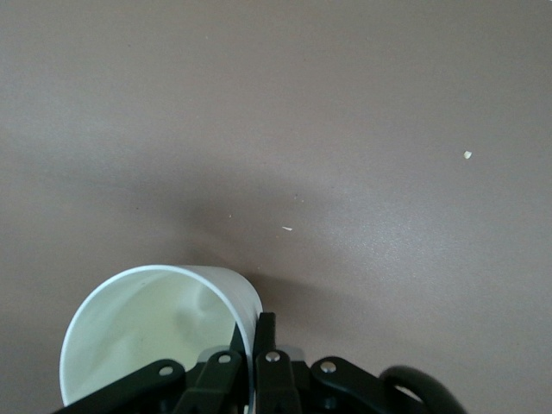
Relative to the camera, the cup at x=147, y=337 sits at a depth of 174 mm.
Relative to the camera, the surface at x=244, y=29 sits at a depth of 226 mm.
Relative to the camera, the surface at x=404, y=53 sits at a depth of 219 mm.
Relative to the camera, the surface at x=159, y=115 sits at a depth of 227 mm.
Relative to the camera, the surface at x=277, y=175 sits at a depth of 221 mm.
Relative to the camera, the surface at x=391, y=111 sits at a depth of 218 mm.
